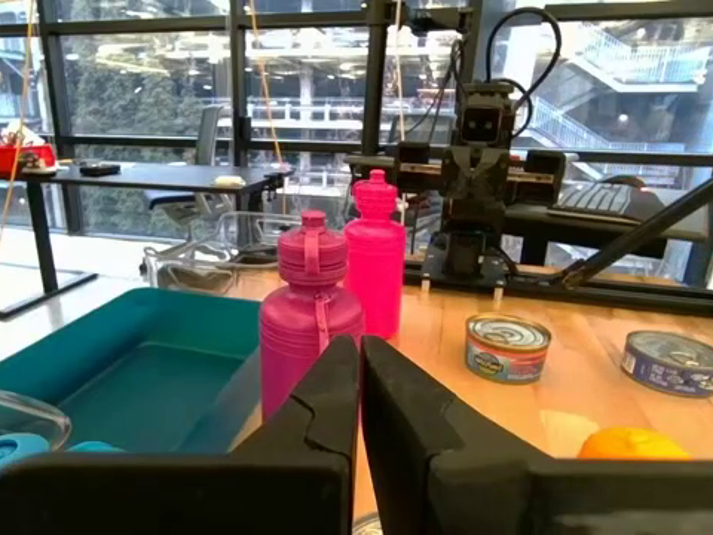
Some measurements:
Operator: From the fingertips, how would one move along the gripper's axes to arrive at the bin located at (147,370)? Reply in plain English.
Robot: To get to the bin located at (147,370): 176 millimeters to the left, 211 millimeters down and 338 millimeters forward.
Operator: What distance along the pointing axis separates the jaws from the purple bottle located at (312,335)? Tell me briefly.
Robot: Roughly 178 millimeters.
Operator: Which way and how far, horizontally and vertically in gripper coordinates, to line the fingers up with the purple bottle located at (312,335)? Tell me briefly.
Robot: It's 7 millimeters to the left and 87 millimeters down.
